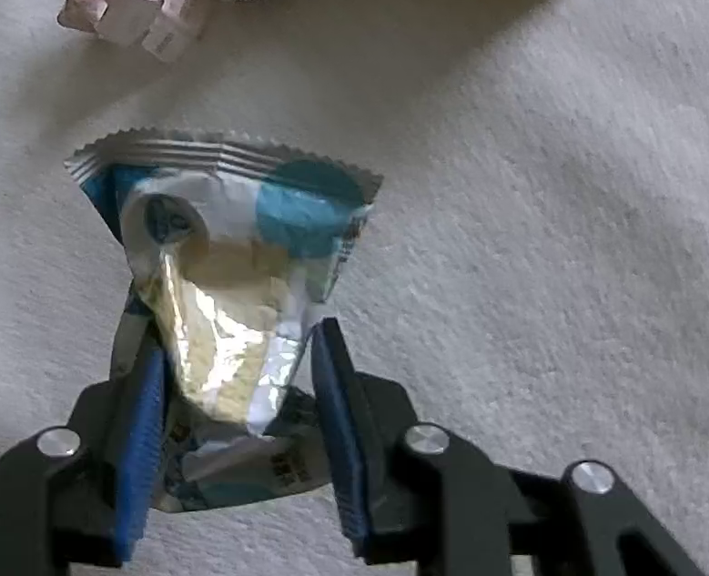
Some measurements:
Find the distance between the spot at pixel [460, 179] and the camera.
about 17.0 centimeters
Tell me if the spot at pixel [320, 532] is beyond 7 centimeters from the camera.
yes
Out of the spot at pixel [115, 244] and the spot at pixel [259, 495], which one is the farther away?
the spot at pixel [115, 244]
